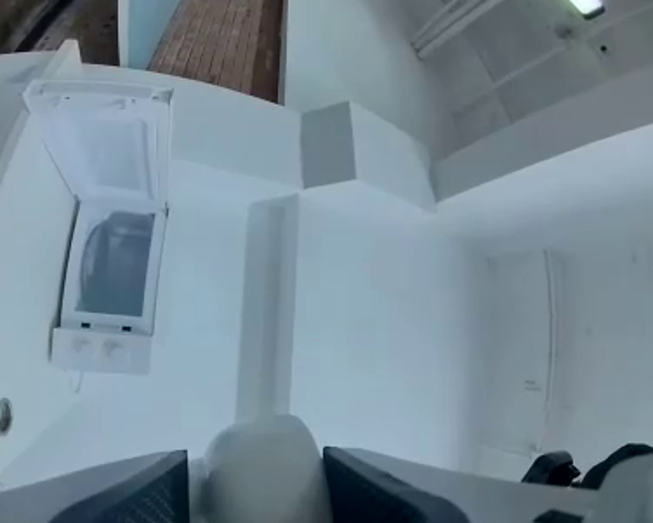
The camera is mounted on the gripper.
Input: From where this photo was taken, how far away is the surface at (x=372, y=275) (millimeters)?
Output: 1124 mm
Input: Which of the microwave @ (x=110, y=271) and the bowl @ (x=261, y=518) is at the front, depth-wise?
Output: The bowl
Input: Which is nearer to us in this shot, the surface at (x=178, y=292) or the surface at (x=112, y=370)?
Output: The surface at (x=112, y=370)
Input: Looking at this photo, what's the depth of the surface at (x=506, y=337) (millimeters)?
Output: 1604 mm
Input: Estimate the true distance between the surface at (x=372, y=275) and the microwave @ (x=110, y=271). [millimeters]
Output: 945 mm
